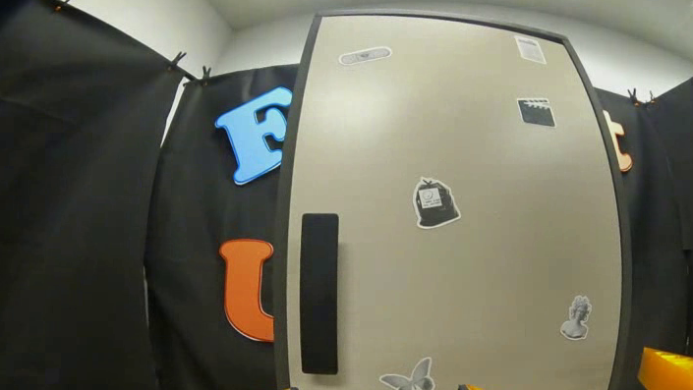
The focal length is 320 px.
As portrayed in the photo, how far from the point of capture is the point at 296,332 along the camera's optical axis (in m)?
0.259

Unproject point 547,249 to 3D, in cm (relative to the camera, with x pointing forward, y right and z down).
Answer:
(25.8, 19.5, 5.3)

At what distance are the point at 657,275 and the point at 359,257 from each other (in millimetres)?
899

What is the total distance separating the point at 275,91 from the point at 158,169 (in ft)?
1.608

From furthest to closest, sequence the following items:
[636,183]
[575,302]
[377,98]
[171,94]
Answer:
[171,94], [636,183], [377,98], [575,302]

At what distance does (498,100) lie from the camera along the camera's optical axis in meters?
0.325

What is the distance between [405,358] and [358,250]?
12.0cm

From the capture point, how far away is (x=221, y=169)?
93.6 centimetres

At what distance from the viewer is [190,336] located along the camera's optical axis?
0.730 m

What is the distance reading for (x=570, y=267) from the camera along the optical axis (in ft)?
0.811

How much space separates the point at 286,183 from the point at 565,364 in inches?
14.07

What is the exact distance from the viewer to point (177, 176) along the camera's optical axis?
916mm

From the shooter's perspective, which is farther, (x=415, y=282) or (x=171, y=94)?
(x=171, y=94)

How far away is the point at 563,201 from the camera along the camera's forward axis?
272 millimetres

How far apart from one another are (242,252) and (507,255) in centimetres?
69.9

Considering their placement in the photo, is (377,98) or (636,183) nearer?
(377,98)

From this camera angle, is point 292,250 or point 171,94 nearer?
point 292,250

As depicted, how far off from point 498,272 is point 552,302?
0.227ft

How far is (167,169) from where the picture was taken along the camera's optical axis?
3.035ft

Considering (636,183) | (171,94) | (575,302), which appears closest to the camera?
(575,302)

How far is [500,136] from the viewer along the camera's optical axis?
1.006ft

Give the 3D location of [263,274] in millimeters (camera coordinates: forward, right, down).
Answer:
(766, -217, 224)

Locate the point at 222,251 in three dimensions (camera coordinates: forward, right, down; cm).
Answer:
(80.9, -34.6, 16.3)
